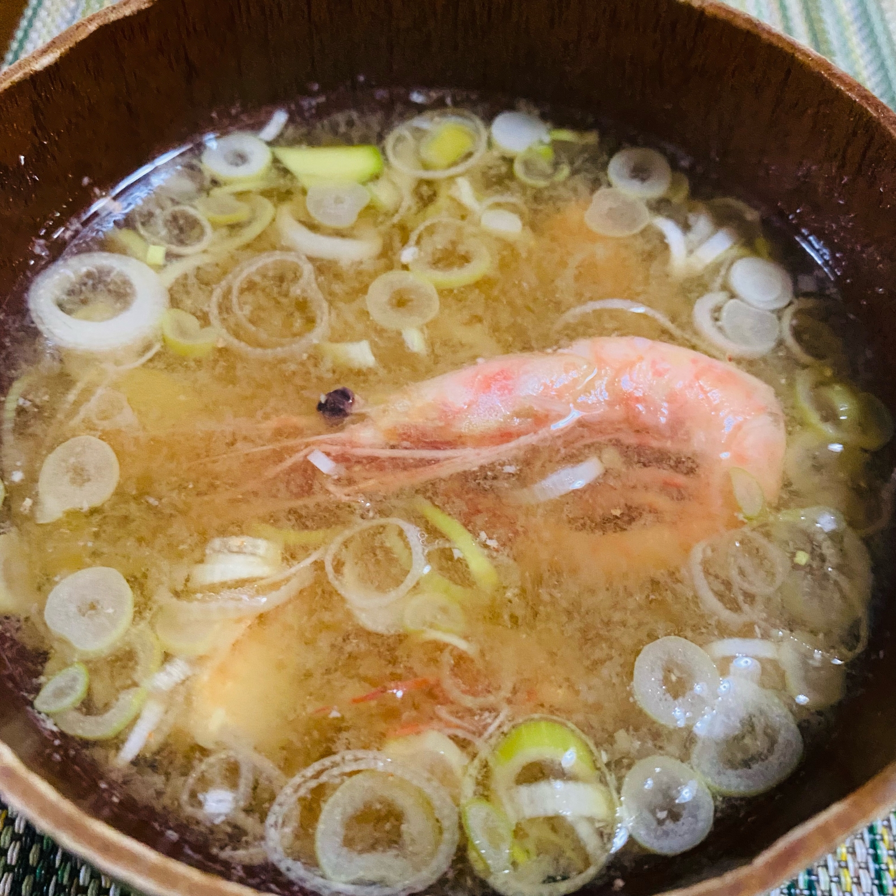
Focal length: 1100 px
1. How distant is the surface at <174, 369> from the pink shrimp at pixel <578, 401> in mm? A rough figure will do.
Measured point to point, the pink shrimp at pixel <578, 401> and the surface at <174, 369> are 48 millimetres apart.
2. How far is the pink shrimp from me, looking through this camera in mm? A rough figure will do.
The depth of the pink shrimp is 131 millimetres.
3. Give me the depth of the white scallion slice at pixel <97, 302>. Use mm. A rough figure will do.
By my estimate, the white scallion slice at pixel <97, 302> is 136 millimetres from the camera.
4. So how far away from us is the surface at <297, 581> in this picture in mm? A rough figure will do.
The surface at <297, 581> has a depth from the camera of 120 millimetres.
5. Estimate the camera's range to the surface at <174, 369>. Use mm. A rough figure will do.
The camera depth at the surface at <174, 369> is 132 millimetres.
6. If I drew a straight line from the surface at <766, 268> to the surface at <297, 581>, how long would it be in mm? A rough figure will do.
The surface at <297, 581> lies at a distance from the surface at <766, 268> of about 73 millimetres.
